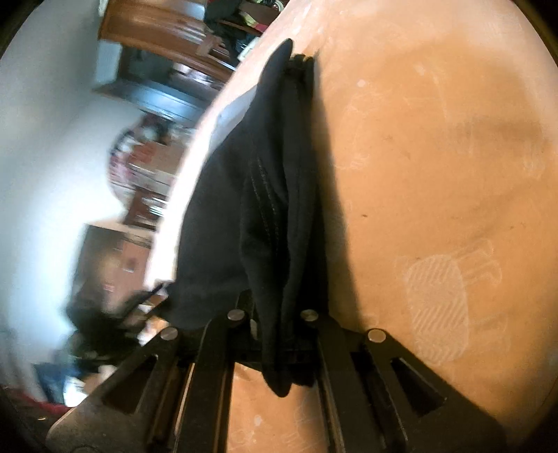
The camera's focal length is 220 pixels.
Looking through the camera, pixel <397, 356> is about 0.055 metres away.
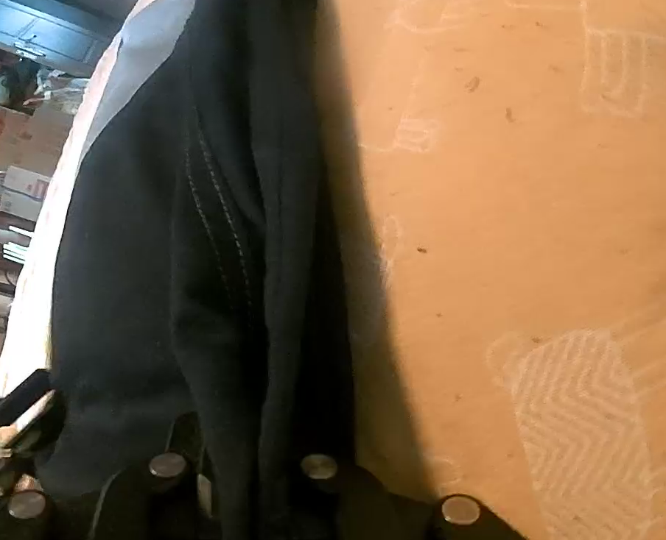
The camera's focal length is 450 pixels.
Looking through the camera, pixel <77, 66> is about 1.908 metres away.
